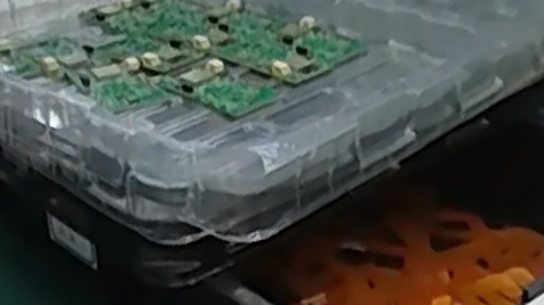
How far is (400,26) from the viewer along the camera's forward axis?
0.572 metres

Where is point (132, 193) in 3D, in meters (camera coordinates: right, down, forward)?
(-0.068, 0.020, 0.432)

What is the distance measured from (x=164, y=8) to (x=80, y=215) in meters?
0.225

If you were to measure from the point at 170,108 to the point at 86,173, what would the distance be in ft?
0.208

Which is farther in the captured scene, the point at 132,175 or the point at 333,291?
the point at 333,291

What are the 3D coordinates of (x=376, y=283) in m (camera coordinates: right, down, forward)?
(0.065, 0.082, 0.571)

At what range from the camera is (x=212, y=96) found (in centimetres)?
50.0

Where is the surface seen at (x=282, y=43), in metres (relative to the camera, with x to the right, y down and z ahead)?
(0.006, -0.070, 0.572)

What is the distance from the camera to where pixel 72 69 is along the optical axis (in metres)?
0.538

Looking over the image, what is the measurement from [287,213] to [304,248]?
0.730 feet

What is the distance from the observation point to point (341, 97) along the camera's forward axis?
497 millimetres

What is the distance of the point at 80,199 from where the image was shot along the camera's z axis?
46.9 cm

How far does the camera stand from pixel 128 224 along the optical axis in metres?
0.436

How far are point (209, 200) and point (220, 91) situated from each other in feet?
0.463

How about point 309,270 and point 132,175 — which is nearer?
point 132,175

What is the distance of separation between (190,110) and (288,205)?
12.8 cm

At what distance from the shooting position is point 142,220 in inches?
16.79

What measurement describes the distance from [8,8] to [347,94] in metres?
0.295

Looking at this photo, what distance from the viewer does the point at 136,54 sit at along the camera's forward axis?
553 mm

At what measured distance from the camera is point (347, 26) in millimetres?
603
